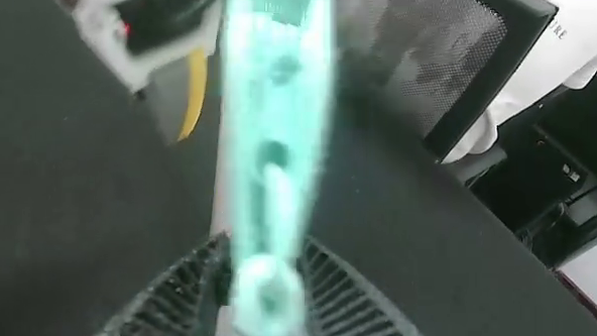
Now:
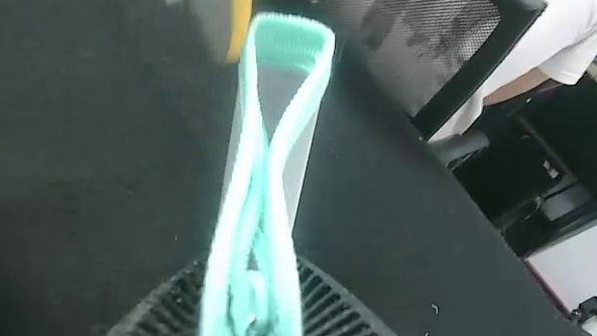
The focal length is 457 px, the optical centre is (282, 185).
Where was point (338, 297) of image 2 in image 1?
on the gripper
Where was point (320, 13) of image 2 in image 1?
hidden
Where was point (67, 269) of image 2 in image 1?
out of view
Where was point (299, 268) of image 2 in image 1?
on the gripper
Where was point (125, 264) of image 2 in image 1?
out of view
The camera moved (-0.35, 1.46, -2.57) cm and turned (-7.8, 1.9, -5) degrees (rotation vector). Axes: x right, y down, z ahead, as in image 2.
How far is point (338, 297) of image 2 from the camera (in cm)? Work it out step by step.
In image 1: it moves with the camera, so can't triangulate
Depth ≈ 10.3 cm
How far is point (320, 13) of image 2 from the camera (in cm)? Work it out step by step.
In image 1: hidden, so can't triangulate
Depth ≈ 51.5 cm
